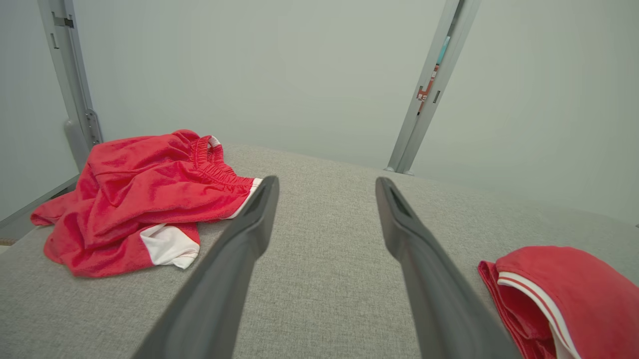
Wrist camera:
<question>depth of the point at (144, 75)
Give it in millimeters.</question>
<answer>690 mm</answer>
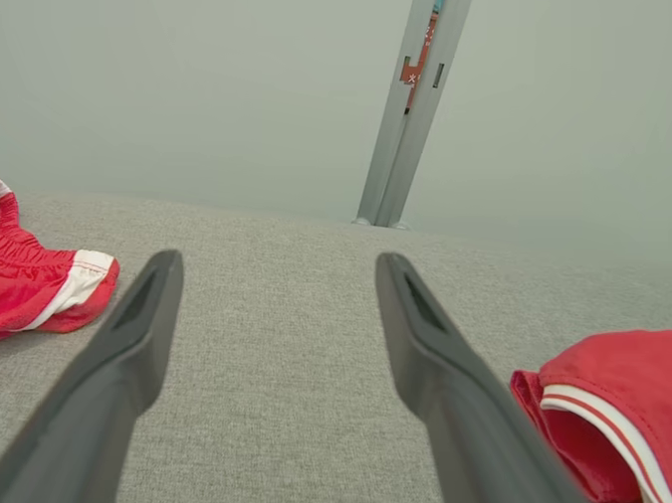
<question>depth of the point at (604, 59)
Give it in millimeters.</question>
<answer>749 mm</answer>
